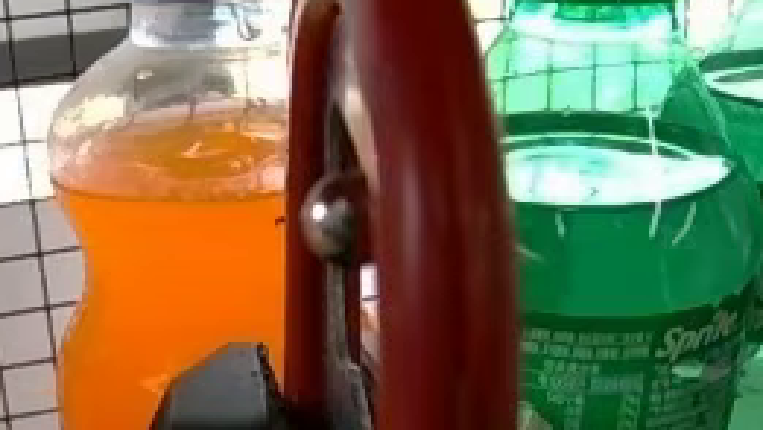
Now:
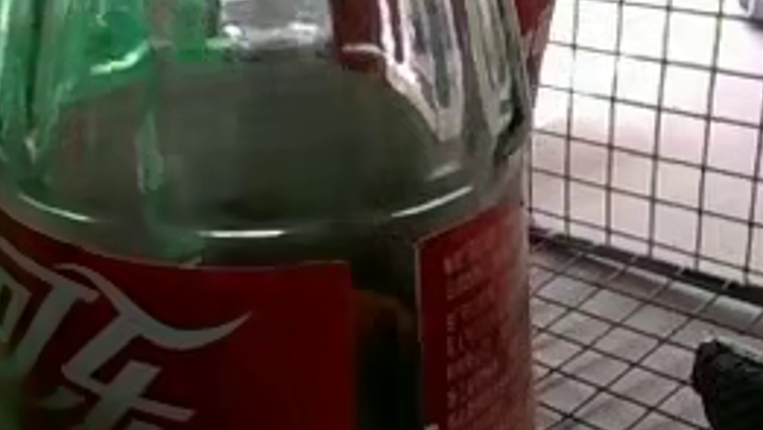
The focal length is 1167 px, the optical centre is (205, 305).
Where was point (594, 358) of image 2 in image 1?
out of view
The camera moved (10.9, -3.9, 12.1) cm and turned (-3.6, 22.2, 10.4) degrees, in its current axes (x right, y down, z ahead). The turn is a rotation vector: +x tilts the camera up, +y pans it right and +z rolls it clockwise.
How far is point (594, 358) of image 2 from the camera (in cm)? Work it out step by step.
Same point in image 1: out of view, so can't triangulate
Depth: about 27.4 cm
